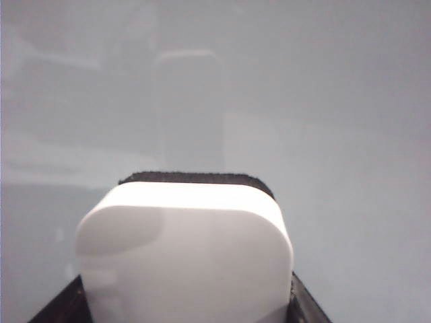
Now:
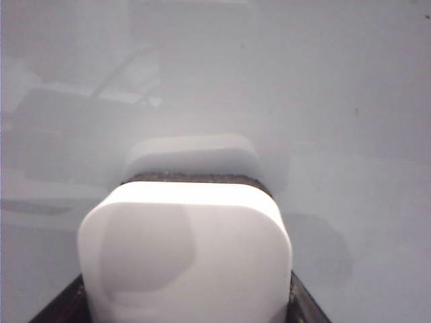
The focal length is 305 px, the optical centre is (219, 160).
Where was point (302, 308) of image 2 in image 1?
on the gripper
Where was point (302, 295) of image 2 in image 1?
on the gripper
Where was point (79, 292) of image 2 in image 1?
on the gripper
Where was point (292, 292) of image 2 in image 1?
on the gripper
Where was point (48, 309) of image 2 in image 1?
on the gripper
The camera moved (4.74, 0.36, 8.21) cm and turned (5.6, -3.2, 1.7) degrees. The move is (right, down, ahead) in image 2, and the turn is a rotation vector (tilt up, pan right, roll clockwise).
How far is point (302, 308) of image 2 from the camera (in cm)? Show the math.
Same point in image 1: it moves with the camera, so can't triangulate
Estimated depth ≈ 8.2 cm
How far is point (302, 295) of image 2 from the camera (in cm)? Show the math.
Same point in image 1: it moves with the camera, so can't triangulate
Estimated depth ≈ 8.7 cm
